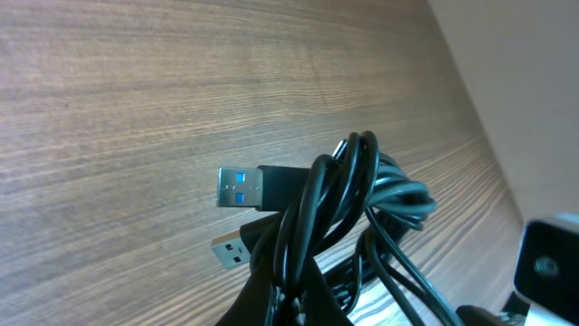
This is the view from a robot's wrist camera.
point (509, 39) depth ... 61 cm.
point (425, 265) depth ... 42 cm.
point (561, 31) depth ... 55 cm.
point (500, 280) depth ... 53 cm.
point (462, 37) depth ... 67 cm.
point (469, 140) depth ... 61 cm.
